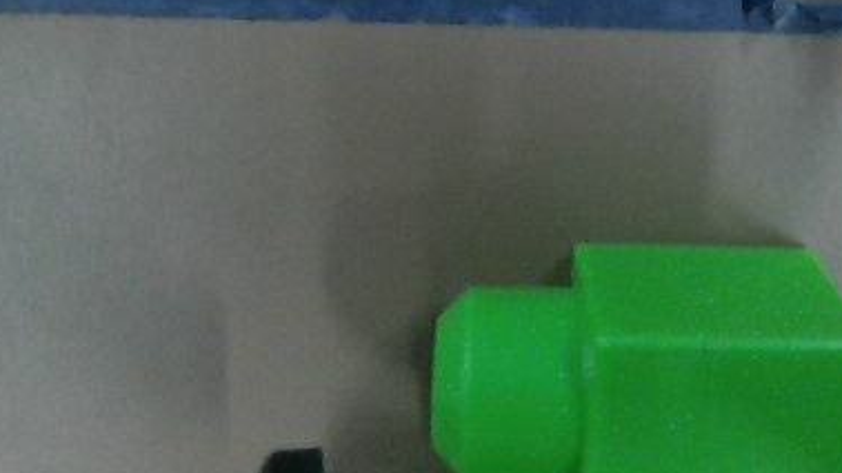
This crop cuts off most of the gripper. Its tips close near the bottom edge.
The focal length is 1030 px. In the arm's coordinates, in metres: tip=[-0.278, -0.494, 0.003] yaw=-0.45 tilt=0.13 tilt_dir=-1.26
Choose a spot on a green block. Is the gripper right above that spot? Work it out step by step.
Green block: pixel (649, 425)
Going straight down, the gripper lands at: (633, 469)
Gap right in the picture: about -0.002 m
Gap up in the picture: about 0.022 m
Picture right, in the arm's axes = (cos(yaw), sin(yaw)) = (cos(-0.45), sin(-0.45)) = (0.900, -0.435)
Picture up, in the arm's axes = (-sin(yaw), cos(yaw)) = (0.435, 0.900)
Move = gap right * picture right + gap up * picture up = -0.002 * (0.900, -0.435) + 0.022 * (0.435, 0.900) = (0.008, 0.021) m
Target = tip + move = (-0.278, -0.494) + (0.008, 0.021) = (-0.270, -0.473) m
Distance to move = sqrt(0.008^2 + 0.021^2) = 0.022 m
Lined up (within 0.02 m)? 0.022 >= 0.02, so no
